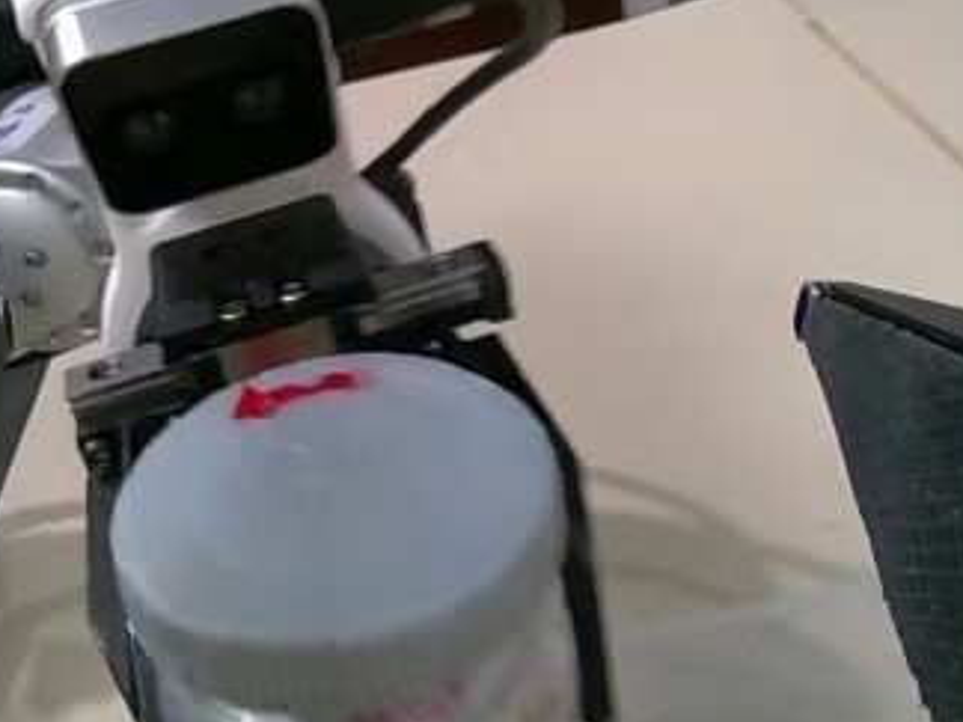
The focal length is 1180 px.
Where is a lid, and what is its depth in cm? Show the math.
Location: (340, 527)
Edges: (116, 571), (559, 498)
Apparent span = sqrt((559 - 116)**2 + (571 - 498)**2) = 449 px
Actual span ~ 4.3 cm
Distance = focal length * actual span / apparent span = 1180 * 4.3 / 449 = 11.3 cm
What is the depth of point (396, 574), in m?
0.10
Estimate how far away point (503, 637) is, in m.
0.11
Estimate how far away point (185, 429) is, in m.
0.13
